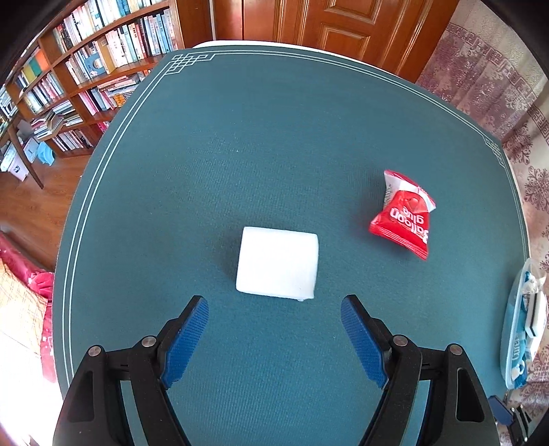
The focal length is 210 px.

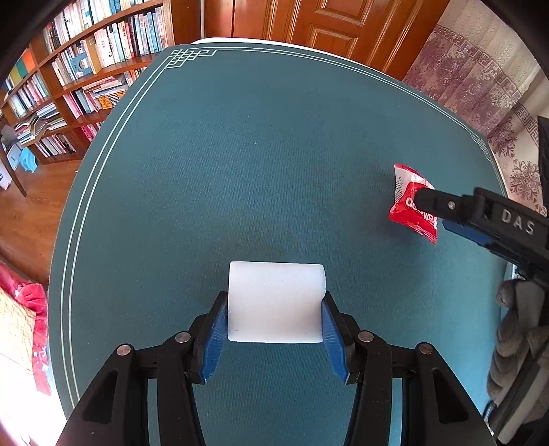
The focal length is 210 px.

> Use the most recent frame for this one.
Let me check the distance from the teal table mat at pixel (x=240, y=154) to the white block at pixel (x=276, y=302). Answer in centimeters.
13.4 centimetres
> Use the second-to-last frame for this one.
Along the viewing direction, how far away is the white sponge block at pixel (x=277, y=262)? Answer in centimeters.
13.4 centimetres
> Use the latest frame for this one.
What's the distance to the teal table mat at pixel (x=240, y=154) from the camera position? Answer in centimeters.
17.7 centimetres
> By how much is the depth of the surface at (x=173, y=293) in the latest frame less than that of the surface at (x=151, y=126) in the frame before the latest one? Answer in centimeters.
5.3 centimetres
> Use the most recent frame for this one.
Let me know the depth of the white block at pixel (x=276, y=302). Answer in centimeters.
10.4 centimetres
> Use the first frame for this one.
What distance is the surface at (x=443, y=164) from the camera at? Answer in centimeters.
20.4 centimetres
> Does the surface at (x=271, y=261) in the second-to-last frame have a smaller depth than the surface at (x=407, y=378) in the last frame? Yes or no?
no
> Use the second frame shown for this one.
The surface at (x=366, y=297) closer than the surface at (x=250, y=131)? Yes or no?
yes
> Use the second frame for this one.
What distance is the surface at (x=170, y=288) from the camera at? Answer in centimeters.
14.0 centimetres
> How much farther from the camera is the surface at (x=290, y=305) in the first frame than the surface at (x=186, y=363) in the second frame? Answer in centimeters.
9.0 centimetres
